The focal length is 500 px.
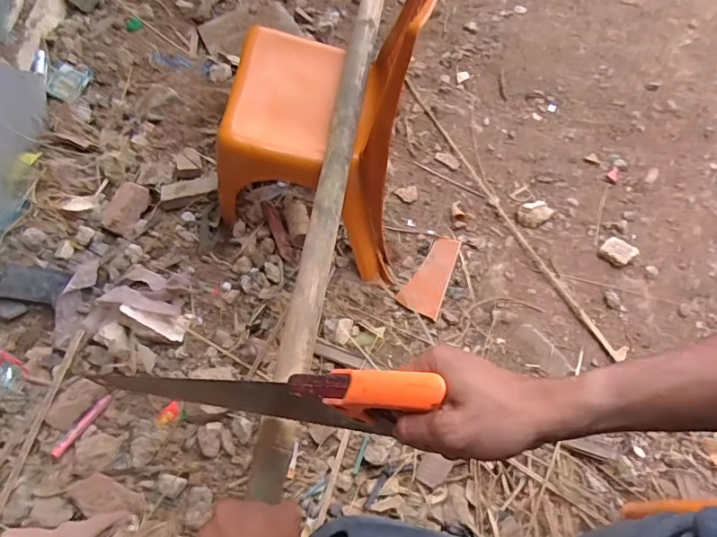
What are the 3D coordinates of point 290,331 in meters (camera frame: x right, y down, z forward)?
(-0.078, 0.073, 0.580)

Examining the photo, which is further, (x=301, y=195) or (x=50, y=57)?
(x=50, y=57)

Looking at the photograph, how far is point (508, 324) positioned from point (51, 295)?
712 millimetres

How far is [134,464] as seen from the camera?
665 mm

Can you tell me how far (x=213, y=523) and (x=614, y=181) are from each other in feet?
2.810

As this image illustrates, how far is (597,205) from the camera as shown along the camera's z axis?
35.48 inches

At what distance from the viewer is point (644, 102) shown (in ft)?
3.360

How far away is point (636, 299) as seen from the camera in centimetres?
79.9

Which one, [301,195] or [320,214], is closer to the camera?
[320,214]

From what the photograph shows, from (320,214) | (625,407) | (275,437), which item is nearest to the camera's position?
(625,407)

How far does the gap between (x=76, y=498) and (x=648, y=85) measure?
1.243m

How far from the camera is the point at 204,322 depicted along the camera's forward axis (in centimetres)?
76.9

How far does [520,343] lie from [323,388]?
0.452m

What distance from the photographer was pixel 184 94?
1021 millimetres

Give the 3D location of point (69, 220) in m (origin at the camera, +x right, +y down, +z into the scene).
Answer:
(-0.491, -0.082, 0.855)

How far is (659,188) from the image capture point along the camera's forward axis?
922 mm

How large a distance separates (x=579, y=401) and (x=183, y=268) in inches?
25.56

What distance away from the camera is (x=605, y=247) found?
0.835m

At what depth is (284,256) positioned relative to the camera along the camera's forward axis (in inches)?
32.71

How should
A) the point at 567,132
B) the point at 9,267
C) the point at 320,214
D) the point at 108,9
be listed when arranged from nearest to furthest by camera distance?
the point at 320,214
the point at 9,267
the point at 567,132
the point at 108,9

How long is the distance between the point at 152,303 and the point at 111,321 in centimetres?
6.8

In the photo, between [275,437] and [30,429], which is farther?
[30,429]

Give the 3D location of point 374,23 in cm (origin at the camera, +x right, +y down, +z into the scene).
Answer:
(2.4, -38.0, 78.2)
